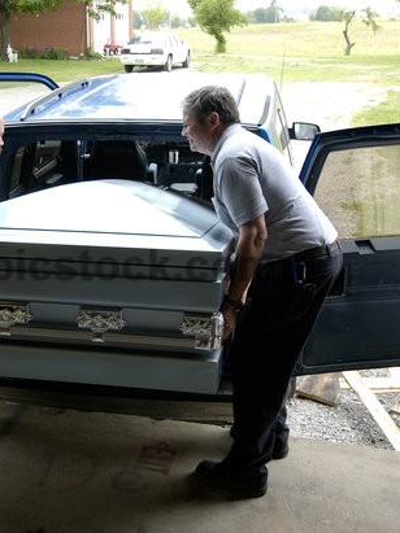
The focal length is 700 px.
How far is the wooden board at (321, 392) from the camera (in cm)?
430.1
